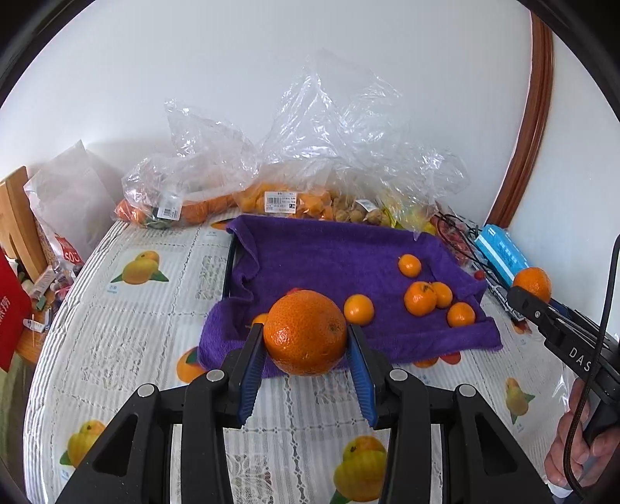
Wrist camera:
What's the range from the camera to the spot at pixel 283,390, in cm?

19.3

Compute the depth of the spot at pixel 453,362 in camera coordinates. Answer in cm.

23.6

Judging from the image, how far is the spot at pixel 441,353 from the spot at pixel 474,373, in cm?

6.3

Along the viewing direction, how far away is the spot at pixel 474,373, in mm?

224

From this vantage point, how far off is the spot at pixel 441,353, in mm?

237

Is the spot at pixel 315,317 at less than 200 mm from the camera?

yes

